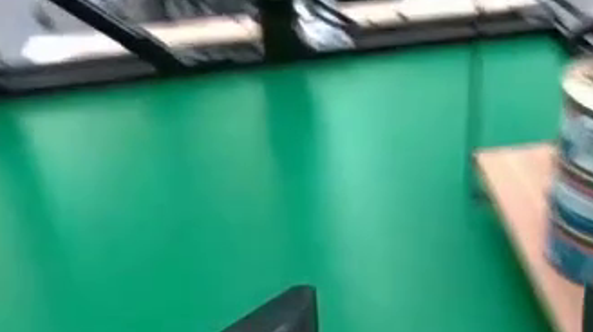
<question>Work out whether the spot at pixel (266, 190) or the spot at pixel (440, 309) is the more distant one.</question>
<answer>spot at pixel (266, 190)</answer>
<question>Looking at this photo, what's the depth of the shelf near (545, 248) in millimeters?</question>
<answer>368</answer>
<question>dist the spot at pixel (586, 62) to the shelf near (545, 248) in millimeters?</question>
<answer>123</answer>
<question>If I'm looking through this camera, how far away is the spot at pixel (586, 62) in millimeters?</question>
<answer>326</answer>
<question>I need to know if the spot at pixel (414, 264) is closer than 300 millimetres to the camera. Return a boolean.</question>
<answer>False</answer>
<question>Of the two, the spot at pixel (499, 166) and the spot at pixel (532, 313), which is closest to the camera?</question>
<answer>spot at pixel (532, 313)</answer>
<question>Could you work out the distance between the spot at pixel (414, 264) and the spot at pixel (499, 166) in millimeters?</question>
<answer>107</answer>
